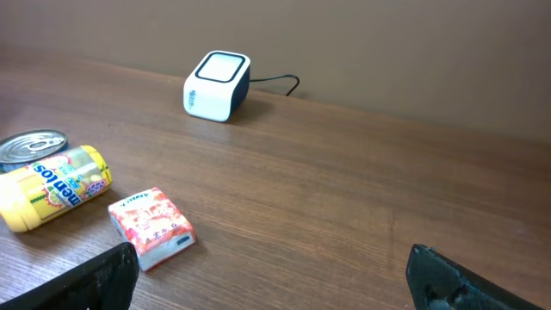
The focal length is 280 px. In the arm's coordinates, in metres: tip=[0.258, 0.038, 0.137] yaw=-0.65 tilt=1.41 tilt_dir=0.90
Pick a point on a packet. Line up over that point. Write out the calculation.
Packet: at (151, 226)
Going straight down, the gripper lands: below the picture
Offset right in the picture ≈ -0.098 m
Offset up in the picture ≈ 0.111 m
Picture right, in the arm's axes = (cos(yaw), sin(yaw)) = (cos(-0.65), sin(-0.65)) = (0.796, -0.605)
Picture up, in the arm's axes = (-sin(yaw), cos(yaw)) = (0.605, 0.796)
Move = offset right · picture right + offset up · picture up = -0.098 · (0.796, -0.605) + 0.111 · (0.605, 0.796) = (-0.011, 0.148) m
New position = tip + move = (0.258, 0.038) + (-0.011, 0.148) = (0.247, 0.186) m
Distance to move = √((-0.011)² + 0.148²) = 0.148 m
Lined up before the move (within 0.02 m)? 0.148 ≥ 0.02, so no
